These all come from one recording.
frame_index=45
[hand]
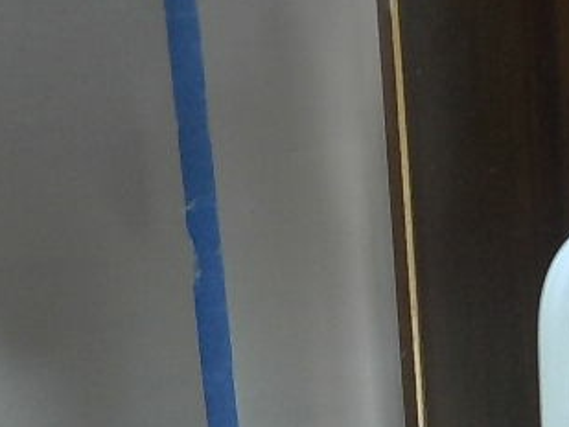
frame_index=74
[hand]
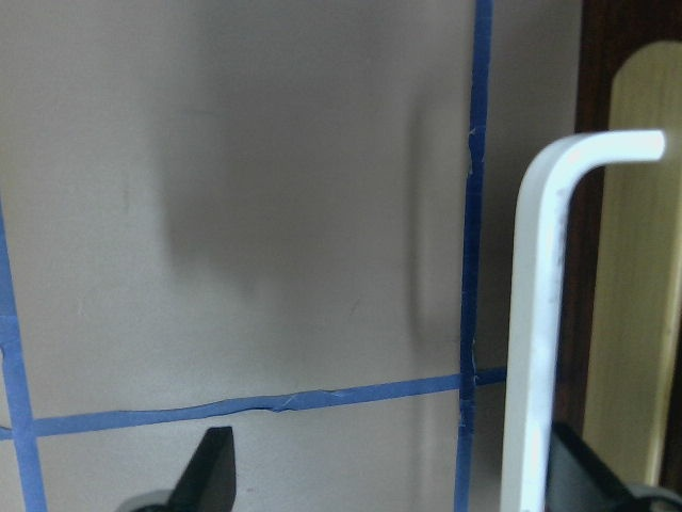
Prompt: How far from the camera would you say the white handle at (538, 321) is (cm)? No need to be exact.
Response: 16 centimetres

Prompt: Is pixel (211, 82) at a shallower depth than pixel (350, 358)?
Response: yes

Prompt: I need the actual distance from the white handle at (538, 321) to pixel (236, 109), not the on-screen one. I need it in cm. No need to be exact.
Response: 17 centimetres

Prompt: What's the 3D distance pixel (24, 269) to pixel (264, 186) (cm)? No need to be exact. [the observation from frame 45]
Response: 8 centimetres

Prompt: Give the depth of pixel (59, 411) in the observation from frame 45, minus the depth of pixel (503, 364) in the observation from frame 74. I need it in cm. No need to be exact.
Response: -4 centimetres

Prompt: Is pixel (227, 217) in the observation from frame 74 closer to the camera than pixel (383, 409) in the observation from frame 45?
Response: yes

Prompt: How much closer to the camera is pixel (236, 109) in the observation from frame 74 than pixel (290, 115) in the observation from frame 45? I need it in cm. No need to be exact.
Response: 4 centimetres

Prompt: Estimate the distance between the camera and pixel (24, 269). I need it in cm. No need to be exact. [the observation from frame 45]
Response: 26 centimetres

